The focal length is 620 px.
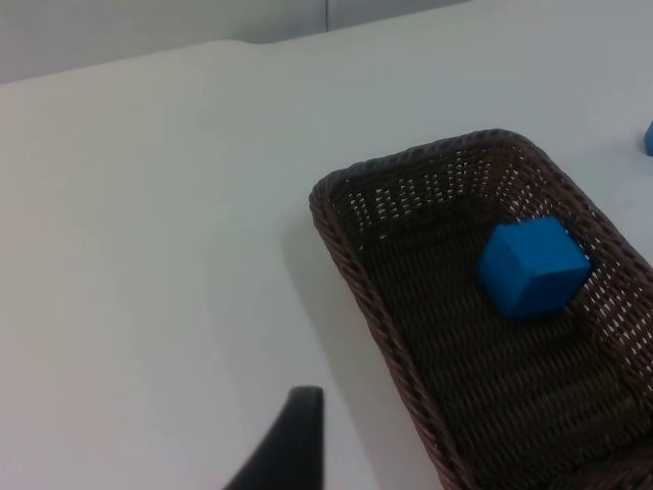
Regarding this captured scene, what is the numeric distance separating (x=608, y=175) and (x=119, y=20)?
1.726 ft

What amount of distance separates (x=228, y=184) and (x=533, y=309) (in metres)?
0.290

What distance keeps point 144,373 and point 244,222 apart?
0.161 meters

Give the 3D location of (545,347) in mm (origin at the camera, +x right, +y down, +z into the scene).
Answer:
(155, 66, 454)

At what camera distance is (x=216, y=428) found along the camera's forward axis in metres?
0.420

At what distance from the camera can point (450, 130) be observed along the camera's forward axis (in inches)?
24.90

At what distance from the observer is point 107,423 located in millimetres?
422

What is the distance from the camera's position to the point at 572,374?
43.9cm

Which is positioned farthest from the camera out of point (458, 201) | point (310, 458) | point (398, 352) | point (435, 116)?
point (435, 116)

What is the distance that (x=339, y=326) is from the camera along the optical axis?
0.473 m

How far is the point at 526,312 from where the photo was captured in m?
0.459

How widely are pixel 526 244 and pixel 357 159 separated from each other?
0.693 ft

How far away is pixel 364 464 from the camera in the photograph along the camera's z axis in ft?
1.319

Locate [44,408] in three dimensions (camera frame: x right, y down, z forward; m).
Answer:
(-0.194, 0.104, 0.429)

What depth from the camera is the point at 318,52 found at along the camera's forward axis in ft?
2.387

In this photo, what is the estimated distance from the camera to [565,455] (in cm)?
40.1

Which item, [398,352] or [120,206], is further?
[120,206]

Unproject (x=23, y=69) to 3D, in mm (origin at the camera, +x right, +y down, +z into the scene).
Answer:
(-330, -201, 680)

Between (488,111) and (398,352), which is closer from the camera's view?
(398,352)

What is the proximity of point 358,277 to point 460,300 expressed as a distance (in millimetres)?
101

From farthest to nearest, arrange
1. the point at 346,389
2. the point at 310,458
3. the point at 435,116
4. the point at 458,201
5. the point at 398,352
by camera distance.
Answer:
the point at 435,116 > the point at 458,201 > the point at 346,389 > the point at 398,352 > the point at 310,458

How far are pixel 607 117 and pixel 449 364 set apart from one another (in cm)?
35.9

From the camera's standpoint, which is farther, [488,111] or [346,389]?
[488,111]
